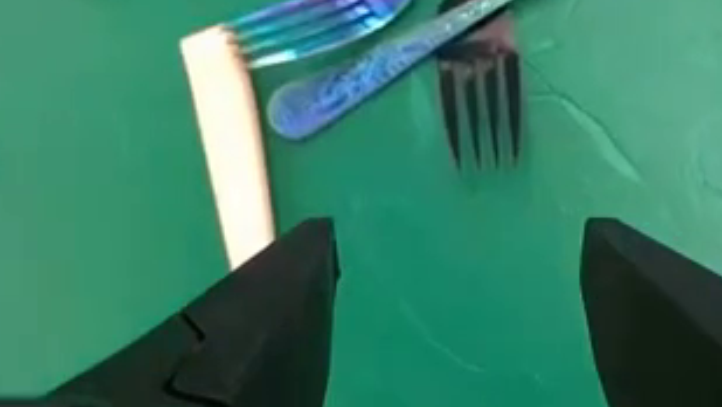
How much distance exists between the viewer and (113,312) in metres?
0.256

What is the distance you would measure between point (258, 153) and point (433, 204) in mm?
59

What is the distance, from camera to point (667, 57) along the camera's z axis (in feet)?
0.709

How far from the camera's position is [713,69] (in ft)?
0.693

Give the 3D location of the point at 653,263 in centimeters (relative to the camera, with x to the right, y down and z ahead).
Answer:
(3.5, 0.7, 8.9)

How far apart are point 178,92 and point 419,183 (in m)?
0.096

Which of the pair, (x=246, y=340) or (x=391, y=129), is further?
(x=391, y=129)

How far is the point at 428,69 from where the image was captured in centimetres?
23.9

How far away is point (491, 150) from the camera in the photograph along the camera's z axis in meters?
0.227

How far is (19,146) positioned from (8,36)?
0.050 m

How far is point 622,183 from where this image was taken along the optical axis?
0.698 feet

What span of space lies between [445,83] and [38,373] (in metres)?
0.165

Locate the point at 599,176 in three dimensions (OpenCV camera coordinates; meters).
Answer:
(0.069, -0.008, 0.215)

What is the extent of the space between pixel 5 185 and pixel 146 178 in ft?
0.197

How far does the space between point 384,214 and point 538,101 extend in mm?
58

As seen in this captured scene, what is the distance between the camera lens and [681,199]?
207mm

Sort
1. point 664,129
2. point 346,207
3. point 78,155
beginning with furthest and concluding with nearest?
point 78,155
point 346,207
point 664,129

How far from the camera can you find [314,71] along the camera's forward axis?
252 mm

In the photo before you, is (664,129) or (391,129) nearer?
(664,129)

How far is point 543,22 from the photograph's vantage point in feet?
0.757

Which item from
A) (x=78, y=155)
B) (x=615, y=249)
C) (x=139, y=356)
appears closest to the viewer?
(x=139, y=356)

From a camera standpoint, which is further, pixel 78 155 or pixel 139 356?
pixel 78 155

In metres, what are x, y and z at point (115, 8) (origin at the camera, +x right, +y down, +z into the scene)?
(-0.094, -0.075, 0.287)
